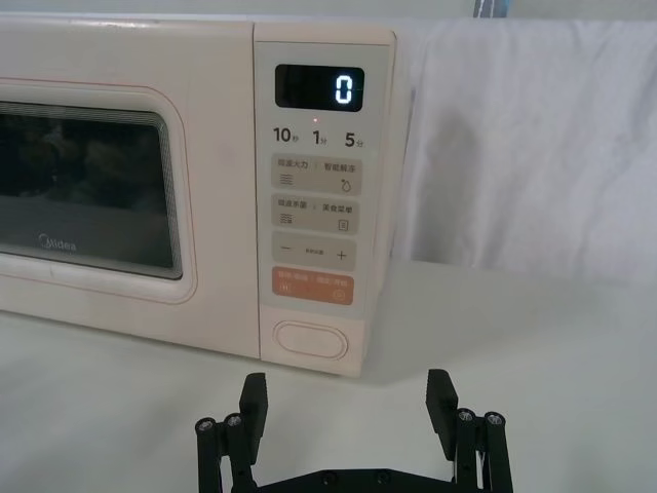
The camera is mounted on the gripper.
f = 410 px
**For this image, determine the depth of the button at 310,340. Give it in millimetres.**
304mm

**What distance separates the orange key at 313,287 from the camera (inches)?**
11.2in

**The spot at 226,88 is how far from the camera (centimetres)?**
24.5cm

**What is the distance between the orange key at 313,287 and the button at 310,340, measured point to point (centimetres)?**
4.6cm

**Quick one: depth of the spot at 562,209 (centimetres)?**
56.3cm

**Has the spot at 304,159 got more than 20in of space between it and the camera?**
no

